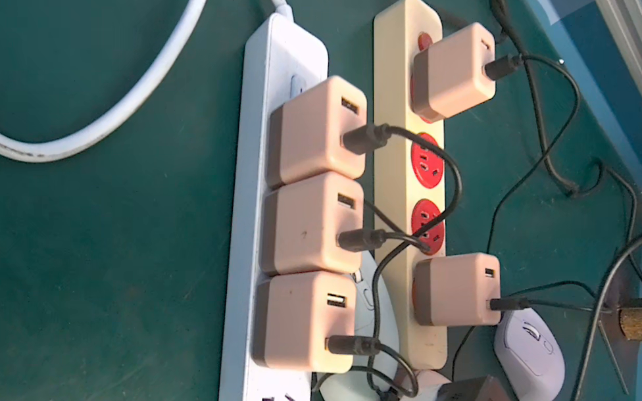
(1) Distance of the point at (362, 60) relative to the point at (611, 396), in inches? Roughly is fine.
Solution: about 21in
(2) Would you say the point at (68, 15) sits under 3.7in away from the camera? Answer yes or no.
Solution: no
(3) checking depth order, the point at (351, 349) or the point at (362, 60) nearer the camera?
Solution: the point at (351, 349)
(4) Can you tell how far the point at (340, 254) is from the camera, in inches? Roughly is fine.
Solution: about 8in
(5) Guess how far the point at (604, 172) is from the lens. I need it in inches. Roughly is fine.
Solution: about 25in
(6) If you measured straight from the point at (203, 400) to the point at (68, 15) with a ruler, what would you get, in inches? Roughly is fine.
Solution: about 7in
